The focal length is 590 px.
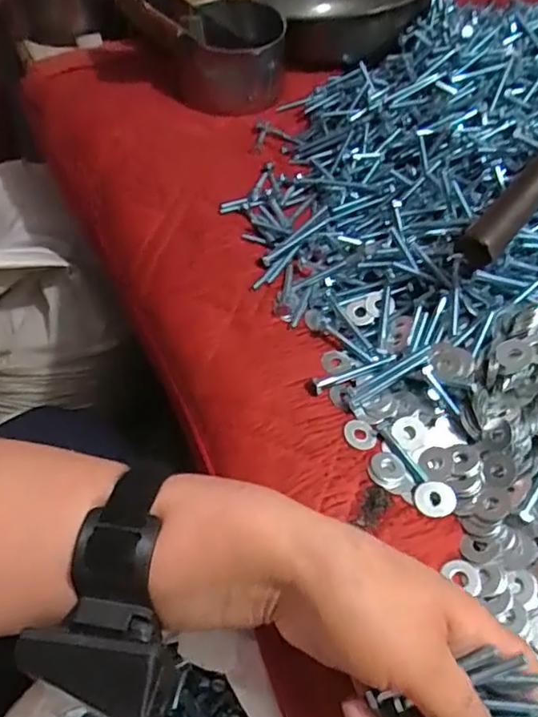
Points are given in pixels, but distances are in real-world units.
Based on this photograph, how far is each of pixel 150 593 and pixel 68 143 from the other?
0.742 m

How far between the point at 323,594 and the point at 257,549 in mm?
33

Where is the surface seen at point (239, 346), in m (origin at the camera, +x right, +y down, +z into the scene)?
(-0.021, -0.009, 0.421)

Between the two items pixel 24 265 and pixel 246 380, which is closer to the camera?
pixel 246 380

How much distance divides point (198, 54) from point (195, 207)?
0.663ft

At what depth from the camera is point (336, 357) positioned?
419 mm

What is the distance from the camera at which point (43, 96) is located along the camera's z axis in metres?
0.770

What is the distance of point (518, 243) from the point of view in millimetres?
414

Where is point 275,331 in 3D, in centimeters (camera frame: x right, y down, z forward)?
(0.4, -2.0, 42.9)

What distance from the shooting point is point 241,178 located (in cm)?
56.5

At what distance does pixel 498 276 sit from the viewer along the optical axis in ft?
1.331

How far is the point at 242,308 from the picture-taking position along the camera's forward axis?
0.441 metres

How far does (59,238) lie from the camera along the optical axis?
74.0cm

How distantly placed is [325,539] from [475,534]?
126mm

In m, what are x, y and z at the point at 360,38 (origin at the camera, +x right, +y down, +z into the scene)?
(0.105, -0.365, 0.669)

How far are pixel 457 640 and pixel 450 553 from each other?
0.088 metres

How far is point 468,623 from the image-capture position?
0.246 m

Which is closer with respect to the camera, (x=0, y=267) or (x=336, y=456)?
(x=336, y=456)

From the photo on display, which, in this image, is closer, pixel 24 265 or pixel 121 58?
pixel 24 265

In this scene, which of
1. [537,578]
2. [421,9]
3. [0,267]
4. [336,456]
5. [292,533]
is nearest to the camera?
[292,533]

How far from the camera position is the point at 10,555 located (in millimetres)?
259

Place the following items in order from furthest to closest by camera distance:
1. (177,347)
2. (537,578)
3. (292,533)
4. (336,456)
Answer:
(177,347), (336,456), (537,578), (292,533)

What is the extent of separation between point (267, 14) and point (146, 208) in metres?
0.341
